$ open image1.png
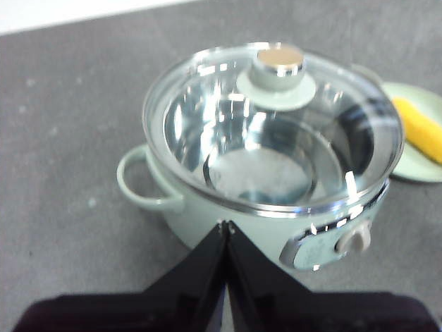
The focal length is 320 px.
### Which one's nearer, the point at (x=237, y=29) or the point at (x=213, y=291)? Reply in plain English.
The point at (x=213, y=291) is nearer.

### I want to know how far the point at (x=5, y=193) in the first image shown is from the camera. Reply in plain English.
16.3 inches or so.

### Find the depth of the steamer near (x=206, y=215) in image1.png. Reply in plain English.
Roughly 10.3 inches from the viewpoint.

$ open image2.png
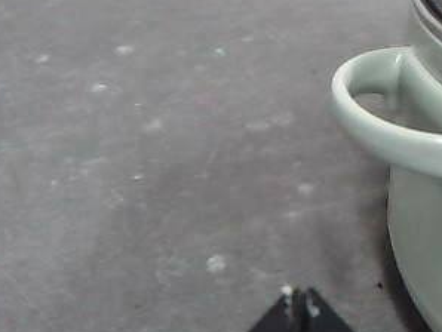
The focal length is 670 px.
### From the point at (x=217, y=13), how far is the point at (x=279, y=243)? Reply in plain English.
About 13.5 inches, straight-line.

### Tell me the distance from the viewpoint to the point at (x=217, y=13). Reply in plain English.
24.7 inches, roughly.

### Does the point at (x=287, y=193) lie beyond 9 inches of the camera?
yes

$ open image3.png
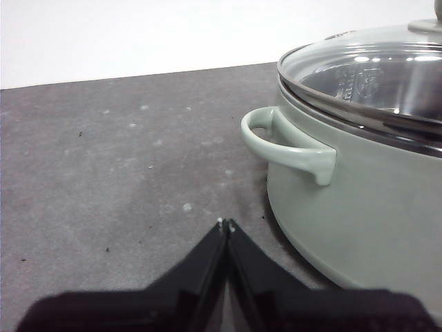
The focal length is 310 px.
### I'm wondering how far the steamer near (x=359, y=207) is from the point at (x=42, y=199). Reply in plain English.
About 13.0 inches, straight-line.

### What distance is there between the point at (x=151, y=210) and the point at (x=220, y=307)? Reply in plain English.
It's about 9.0 inches.

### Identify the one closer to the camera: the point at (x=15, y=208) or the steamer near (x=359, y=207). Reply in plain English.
The steamer near (x=359, y=207) is nearer.

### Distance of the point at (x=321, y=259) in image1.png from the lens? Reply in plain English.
Roughly 11.6 inches.

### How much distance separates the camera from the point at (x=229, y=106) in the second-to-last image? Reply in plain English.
18.5 inches.

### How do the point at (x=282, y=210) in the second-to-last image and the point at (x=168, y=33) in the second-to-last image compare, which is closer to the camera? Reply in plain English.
The point at (x=282, y=210) in the second-to-last image, it seems.

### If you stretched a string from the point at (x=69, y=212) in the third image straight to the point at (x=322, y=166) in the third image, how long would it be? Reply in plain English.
They're about 10.6 inches apart.

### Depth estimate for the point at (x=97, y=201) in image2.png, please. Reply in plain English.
Estimated at 15.2 inches.

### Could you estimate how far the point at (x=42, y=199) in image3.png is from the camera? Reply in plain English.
About 13.9 inches from the camera.

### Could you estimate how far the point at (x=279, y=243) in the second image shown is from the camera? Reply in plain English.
About 13.3 inches from the camera.

